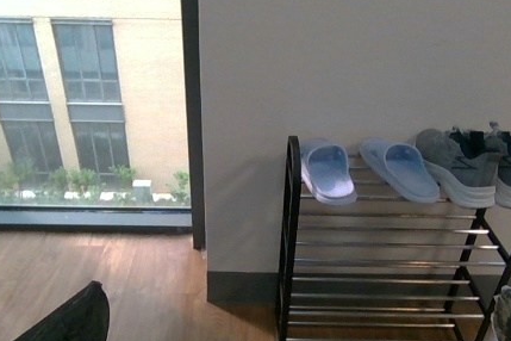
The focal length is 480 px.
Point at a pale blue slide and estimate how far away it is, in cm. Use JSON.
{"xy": [396, 162], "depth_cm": 89.0}
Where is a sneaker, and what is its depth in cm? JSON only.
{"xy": [460, 162], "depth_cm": 83.4}
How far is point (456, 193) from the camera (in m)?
0.85
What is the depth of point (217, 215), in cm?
110.0
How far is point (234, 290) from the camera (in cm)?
122.8
